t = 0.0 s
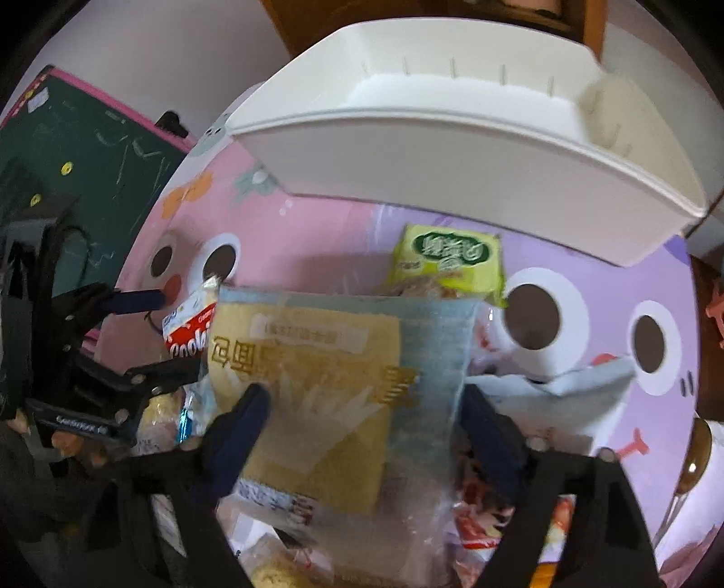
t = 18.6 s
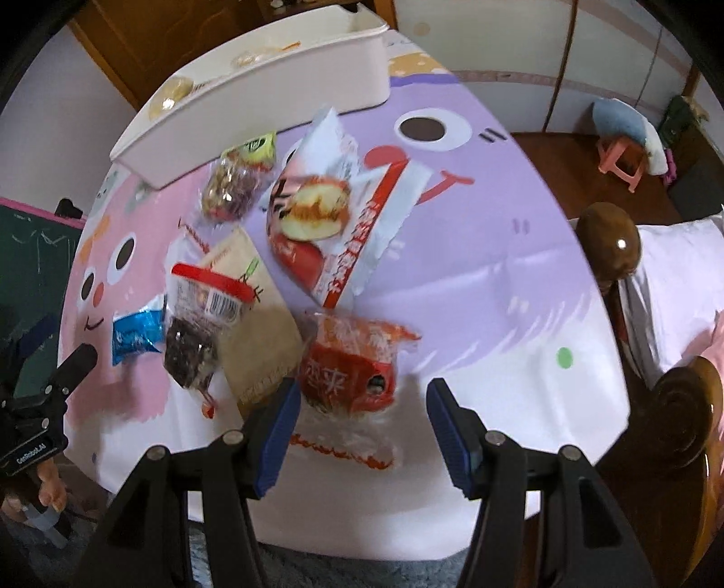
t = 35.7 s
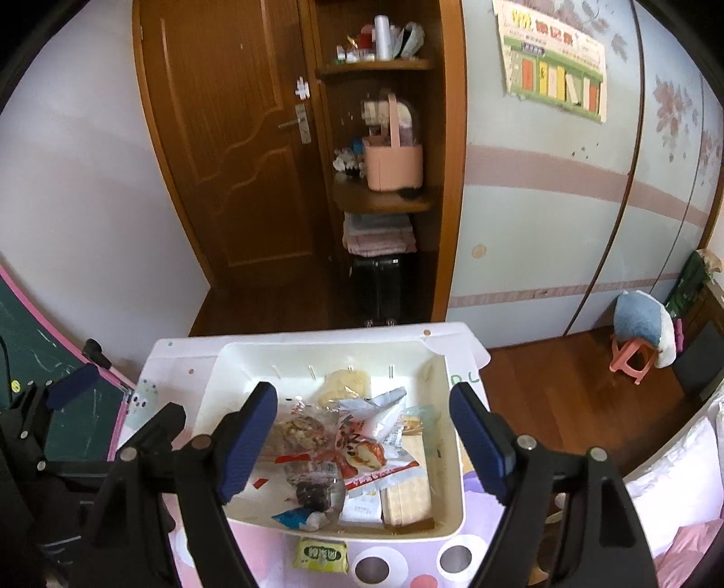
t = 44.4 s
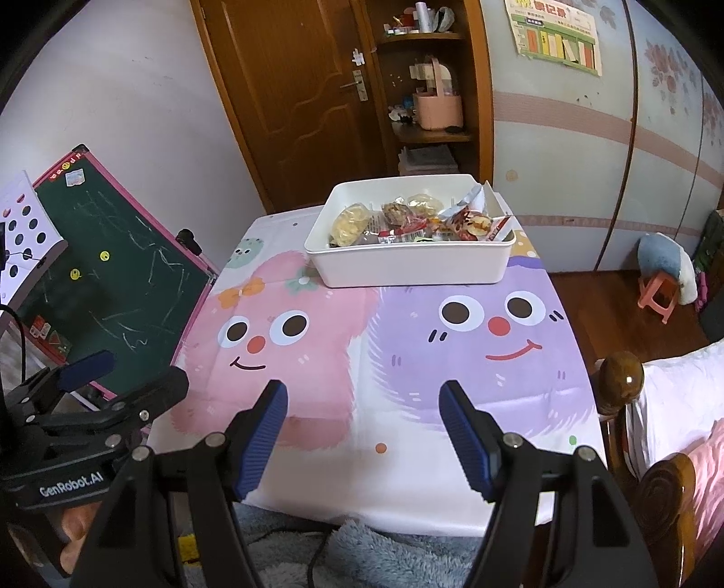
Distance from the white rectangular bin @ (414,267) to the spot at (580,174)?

106.5 cm

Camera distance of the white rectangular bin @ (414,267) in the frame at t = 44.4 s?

39.5 cm

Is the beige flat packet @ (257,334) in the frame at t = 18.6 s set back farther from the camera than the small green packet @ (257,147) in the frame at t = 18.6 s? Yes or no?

no

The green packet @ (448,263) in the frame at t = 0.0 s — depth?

14.7 cm

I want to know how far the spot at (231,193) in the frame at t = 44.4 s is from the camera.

134.9 cm

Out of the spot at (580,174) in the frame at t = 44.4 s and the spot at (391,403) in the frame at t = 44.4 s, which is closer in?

the spot at (391,403) in the frame at t = 44.4 s

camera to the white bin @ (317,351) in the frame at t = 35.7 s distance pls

37.5 cm

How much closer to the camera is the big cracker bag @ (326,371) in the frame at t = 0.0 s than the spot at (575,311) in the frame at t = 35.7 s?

95.0 cm

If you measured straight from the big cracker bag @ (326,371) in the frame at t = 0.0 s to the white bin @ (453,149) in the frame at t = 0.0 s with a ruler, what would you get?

11.9 cm

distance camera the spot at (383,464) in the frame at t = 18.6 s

12.9 cm

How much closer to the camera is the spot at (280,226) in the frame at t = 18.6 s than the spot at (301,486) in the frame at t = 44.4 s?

13.3 cm

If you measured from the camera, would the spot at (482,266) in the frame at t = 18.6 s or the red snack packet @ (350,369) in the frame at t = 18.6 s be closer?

the red snack packet @ (350,369) in the frame at t = 18.6 s

